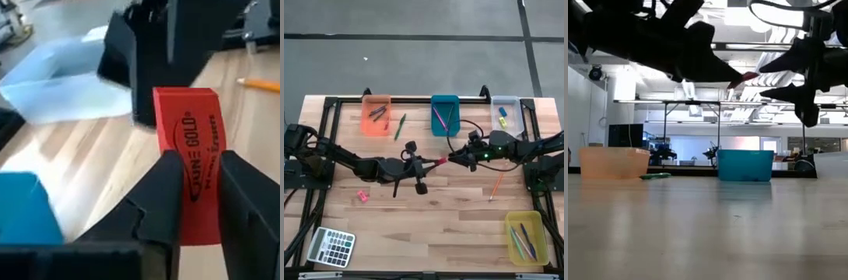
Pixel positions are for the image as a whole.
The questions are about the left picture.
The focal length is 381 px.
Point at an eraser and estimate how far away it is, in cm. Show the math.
Pixel: (192, 159)
Edge pixels: (186, 88), (202, 243)
Size in the image = √((202 - 186)² + (243 - 88)²) = 156 px
Physical size ≈ 4.6 cm
Distance = focal length × physical size / size in the image = 381 × 4.6 / 156 = 11.2 cm
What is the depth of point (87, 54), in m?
0.57
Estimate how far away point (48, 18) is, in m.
4.23
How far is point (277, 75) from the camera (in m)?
0.43
